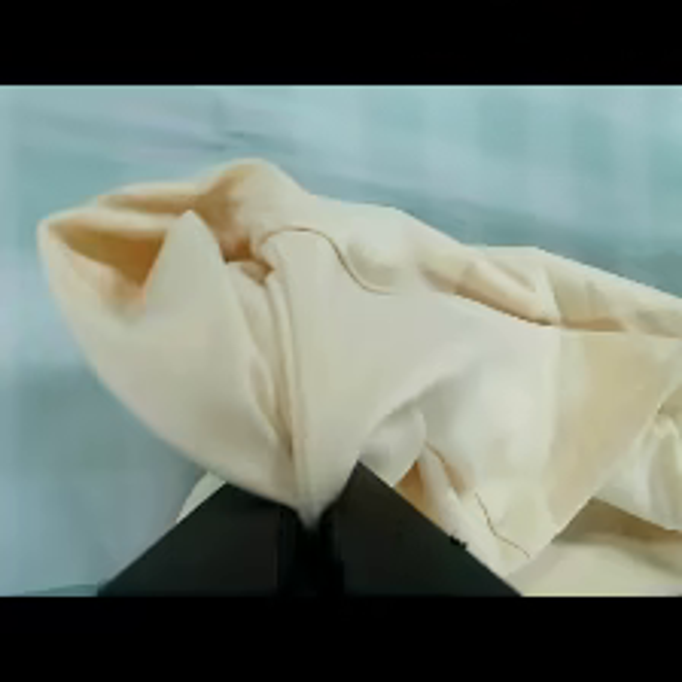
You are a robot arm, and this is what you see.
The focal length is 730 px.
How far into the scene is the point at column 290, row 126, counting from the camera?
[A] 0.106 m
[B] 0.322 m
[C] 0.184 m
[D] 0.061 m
[B]
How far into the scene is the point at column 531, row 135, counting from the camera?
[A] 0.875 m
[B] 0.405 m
[B]
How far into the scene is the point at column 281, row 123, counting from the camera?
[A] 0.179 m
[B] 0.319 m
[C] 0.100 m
[B]
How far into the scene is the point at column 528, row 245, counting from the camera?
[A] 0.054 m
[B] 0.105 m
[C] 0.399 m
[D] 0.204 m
[C]
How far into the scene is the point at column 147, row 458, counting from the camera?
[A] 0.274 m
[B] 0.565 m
[A]
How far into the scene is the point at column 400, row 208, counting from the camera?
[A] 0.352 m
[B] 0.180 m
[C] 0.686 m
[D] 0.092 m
[A]
